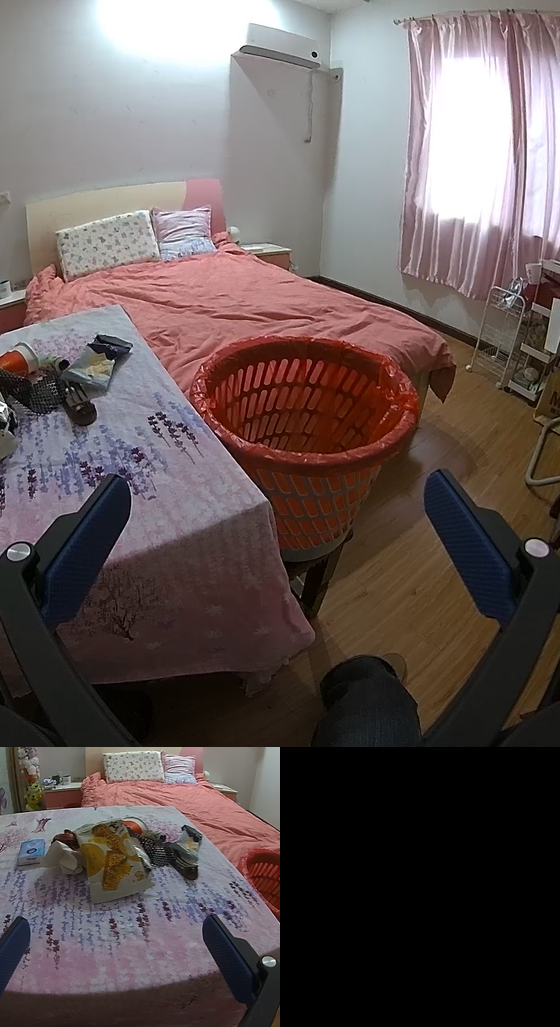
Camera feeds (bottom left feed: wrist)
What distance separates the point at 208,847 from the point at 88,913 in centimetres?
30.7

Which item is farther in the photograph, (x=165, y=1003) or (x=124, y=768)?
(x=124, y=768)

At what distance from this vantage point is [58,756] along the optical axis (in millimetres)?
1860

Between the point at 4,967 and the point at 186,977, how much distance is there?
0.190 meters

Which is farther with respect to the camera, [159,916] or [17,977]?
[159,916]

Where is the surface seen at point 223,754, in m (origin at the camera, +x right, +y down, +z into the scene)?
(1.198, -1.732, 2.251)

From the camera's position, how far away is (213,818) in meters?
1.339

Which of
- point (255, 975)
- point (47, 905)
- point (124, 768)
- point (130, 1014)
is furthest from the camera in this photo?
point (124, 768)

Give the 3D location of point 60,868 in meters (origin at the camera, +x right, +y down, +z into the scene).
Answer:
(-0.141, -0.031, 0.349)

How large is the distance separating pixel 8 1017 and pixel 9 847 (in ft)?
1.168

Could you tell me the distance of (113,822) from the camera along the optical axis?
313mm

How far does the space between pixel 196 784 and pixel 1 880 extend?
2.284 meters

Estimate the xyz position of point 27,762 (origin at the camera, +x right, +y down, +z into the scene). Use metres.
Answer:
(-1.154, -1.277, 1.654)

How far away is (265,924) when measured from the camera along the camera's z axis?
0.277m

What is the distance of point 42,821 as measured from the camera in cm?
51.2

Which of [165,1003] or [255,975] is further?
[165,1003]

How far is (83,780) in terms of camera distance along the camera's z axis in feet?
6.179

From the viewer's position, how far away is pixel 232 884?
34.8 cm

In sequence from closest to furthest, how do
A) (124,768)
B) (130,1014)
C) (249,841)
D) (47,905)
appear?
(130,1014) → (47,905) → (249,841) → (124,768)

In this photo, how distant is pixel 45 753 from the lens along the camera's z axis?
5.891ft

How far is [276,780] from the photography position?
7.138 ft

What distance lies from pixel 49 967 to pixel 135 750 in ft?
7.773

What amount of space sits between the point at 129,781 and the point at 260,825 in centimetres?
134.1
